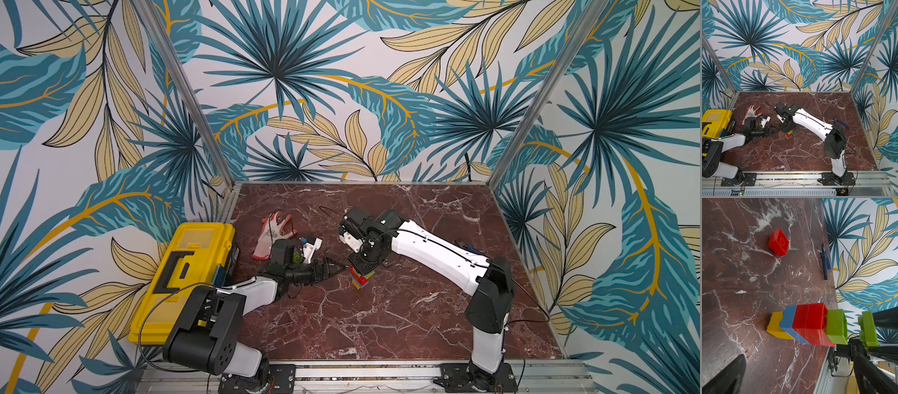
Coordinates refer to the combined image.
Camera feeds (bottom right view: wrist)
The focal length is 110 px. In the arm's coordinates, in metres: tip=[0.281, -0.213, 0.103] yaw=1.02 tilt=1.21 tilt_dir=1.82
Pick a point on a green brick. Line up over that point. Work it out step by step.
Green brick: pixel (868, 329)
Where the gripper would land: (737, 349)
Offset right in the picture ≈ 0.043 m
Offset up in the picture ≈ 0.022 m
Picture right, in the arm's axes = (cos(yaw), sin(yaw)) = (cos(1.02), sin(1.02)) = (0.523, 0.852)
Picture up, in the arm's axes = (-sin(yaw), cos(yaw)) = (-0.852, 0.523)
Move = offset right × picture right + offset up × picture up = 0.043 × (0.523, 0.852) + 0.022 × (-0.852, 0.523) = (0.004, 0.048) m
Goal = tip + move = (0.281, -0.213) + (0.004, 0.048) = (0.285, -0.165) m
Length of the move = √(0.004² + 0.048²) = 0.048 m
Lined up before moving (within 0.02 m)? 0.048 ≥ 0.02, so no
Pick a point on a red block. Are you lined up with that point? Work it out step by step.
Red block: pixel (806, 324)
Where the gripper would land: (737, 349)
Offset right in the picture ≈ 0.029 m
Offset up in the picture ≈ 0.027 m
Picture right, in the arm's axes = (cos(yaw), sin(yaw)) = (cos(1.02), sin(1.02)) = (0.523, 0.852)
Picture up, in the arm's axes = (-sin(yaw), cos(yaw)) = (-0.852, 0.523)
Move = offset right × picture right + offset up × picture up = 0.029 × (0.523, 0.852) + 0.027 × (-0.852, 0.523) = (-0.008, 0.039) m
Goal = tip + move = (0.281, -0.213) + (-0.008, 0.039) = (0.273, -0.174) m
Length of the move = √((-0.008)² + 0.039²) = 0.040 m
Lined up (within 0.02 m)? 0.040 ≥ 0.02, so no
